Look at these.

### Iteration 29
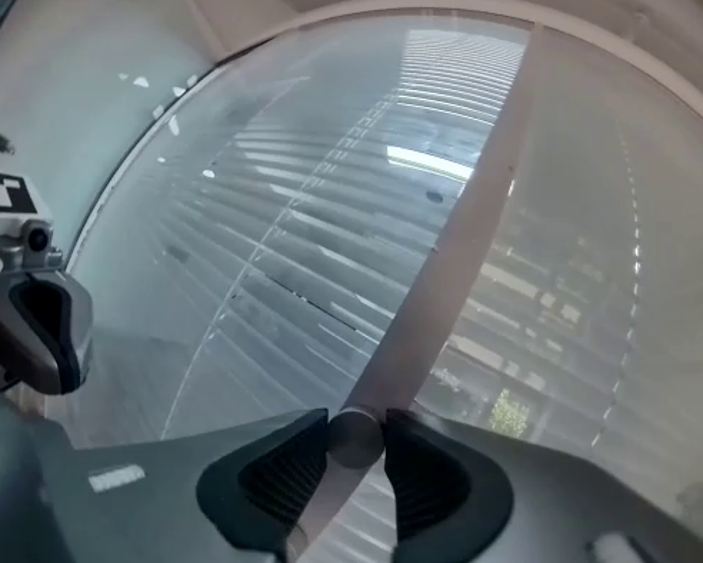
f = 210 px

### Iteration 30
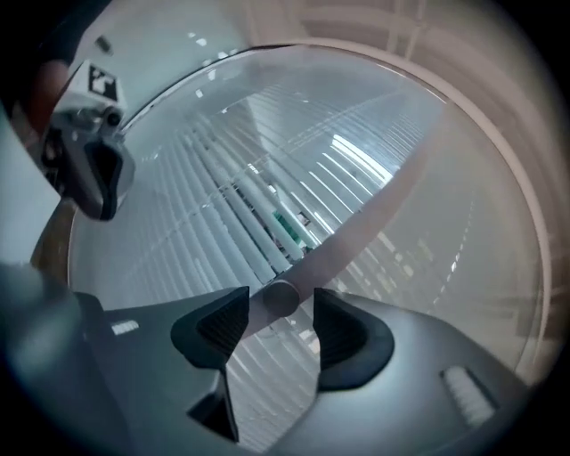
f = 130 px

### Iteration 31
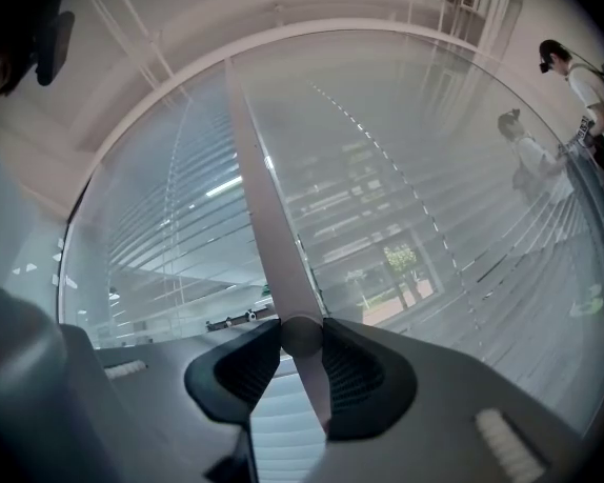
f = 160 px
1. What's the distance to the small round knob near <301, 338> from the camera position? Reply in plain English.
The depth is 9.8 cm.
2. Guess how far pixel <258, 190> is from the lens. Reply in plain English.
Its depth is about 13.3 cm.
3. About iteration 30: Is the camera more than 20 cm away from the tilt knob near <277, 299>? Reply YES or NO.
NO
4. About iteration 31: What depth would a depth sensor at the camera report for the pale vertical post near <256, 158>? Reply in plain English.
It's about 14.2 cm away.
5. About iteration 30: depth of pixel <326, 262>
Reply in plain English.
Close to 11.1 cm.
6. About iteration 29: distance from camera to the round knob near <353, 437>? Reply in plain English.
That's 9.0 cm.
